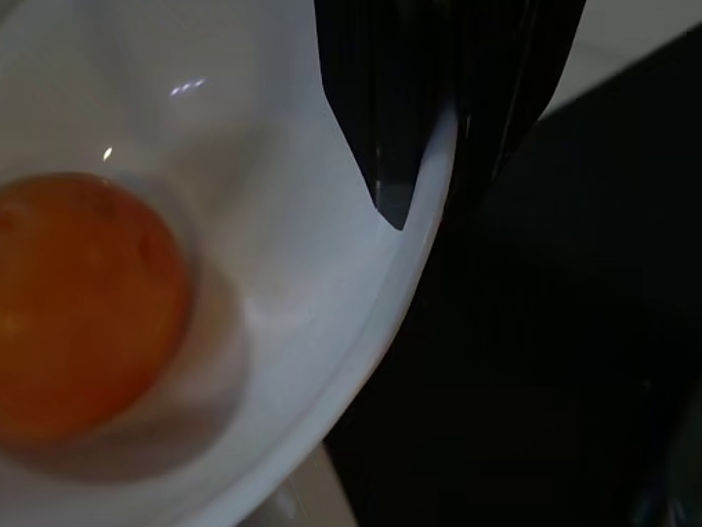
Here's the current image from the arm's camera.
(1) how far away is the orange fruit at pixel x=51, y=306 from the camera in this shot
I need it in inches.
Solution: I'd estimate 5 inches.
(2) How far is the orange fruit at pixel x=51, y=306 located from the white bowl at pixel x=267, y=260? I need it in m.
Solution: Somewhere around 0.05 meters.
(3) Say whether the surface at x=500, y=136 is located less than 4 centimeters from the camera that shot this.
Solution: No.
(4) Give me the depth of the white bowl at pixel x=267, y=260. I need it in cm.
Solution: The depth is 14 centimeters.
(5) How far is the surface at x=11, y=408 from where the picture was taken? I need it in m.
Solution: 0.11 meters, roughly.
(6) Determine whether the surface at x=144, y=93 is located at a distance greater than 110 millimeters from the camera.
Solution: Yes.
